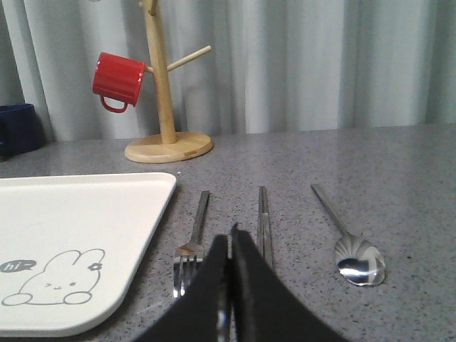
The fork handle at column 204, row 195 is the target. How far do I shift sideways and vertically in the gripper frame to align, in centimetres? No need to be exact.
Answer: In the gripper's frame, pointing the fingers straight at the fork handle at column 204, row 195 calls for a shift of 3 cm to the left and 11 cm down.
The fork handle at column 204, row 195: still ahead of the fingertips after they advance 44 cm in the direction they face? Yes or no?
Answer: no
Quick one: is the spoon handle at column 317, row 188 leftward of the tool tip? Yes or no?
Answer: no
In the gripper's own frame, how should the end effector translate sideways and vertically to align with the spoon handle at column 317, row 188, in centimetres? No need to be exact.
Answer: Shift 10 cm to the right and 10 cm down.
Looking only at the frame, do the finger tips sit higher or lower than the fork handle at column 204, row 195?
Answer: The finger tips are lower in the frame.
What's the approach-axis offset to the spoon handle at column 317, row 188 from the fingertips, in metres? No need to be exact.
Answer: Around 0.28 m forward.
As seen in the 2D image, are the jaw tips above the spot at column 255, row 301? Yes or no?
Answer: Yes.
